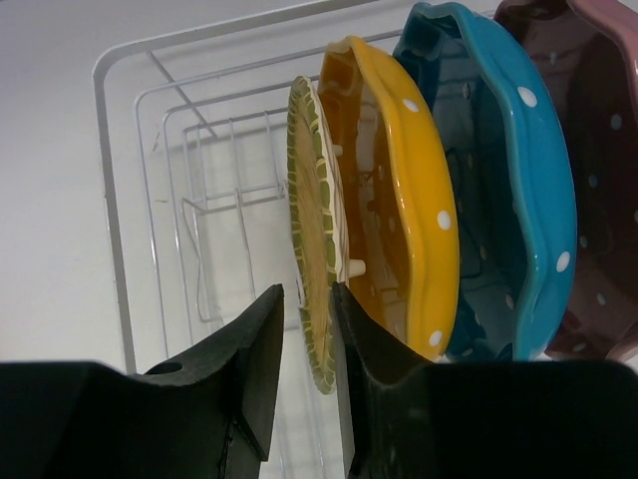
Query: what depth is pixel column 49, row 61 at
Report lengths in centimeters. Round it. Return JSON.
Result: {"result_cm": 37}
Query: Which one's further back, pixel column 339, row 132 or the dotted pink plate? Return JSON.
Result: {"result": "pixel column 339, row 132"}
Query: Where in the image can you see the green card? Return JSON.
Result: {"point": null}
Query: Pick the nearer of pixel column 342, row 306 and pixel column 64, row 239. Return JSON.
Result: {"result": "pixel column 342, row 306"}
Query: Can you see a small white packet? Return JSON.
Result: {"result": false}
